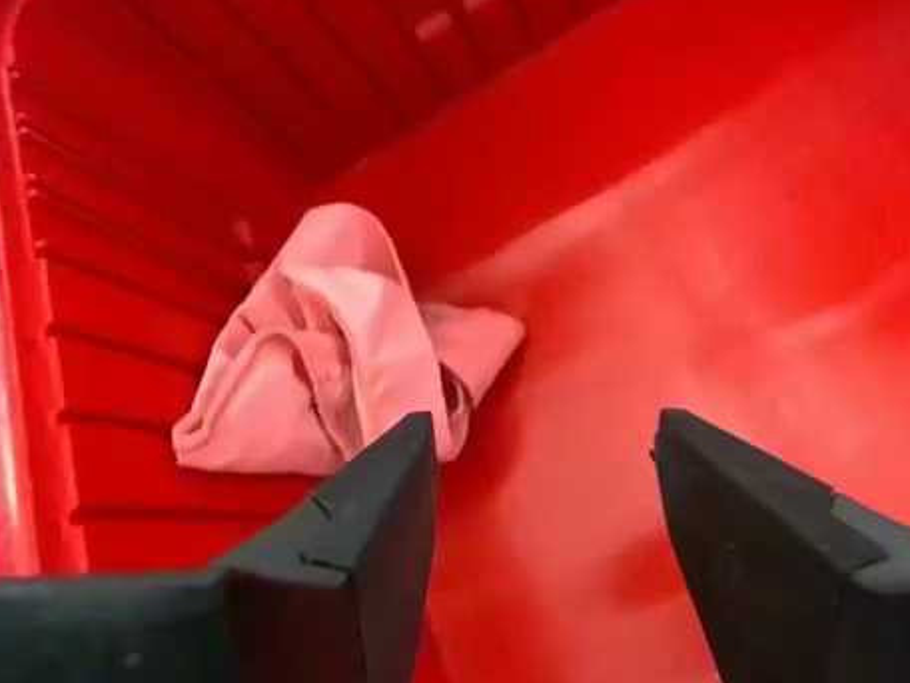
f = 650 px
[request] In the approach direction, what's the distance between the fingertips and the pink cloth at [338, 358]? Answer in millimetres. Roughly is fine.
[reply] 159 mm
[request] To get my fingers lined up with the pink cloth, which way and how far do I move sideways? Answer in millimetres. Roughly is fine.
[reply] 76 mm left
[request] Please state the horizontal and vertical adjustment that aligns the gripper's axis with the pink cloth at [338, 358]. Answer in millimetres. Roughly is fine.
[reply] 76 mm left, 47 mm down
